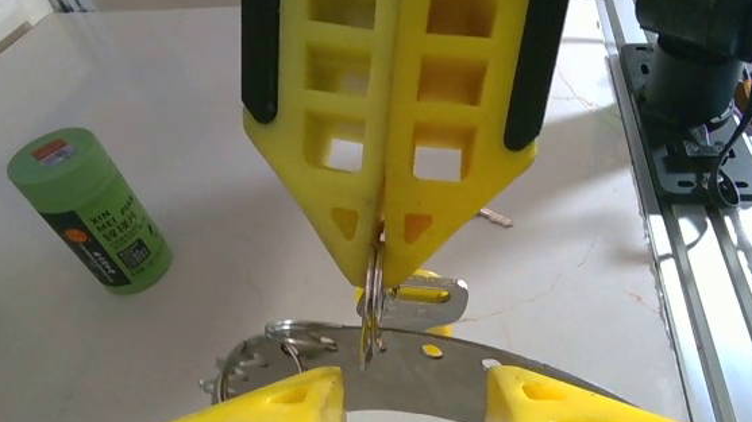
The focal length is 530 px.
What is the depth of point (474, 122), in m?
0.089
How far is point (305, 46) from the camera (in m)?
0.087
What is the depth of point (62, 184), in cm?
29.4
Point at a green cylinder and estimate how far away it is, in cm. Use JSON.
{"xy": [64, 171], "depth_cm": 29.3}
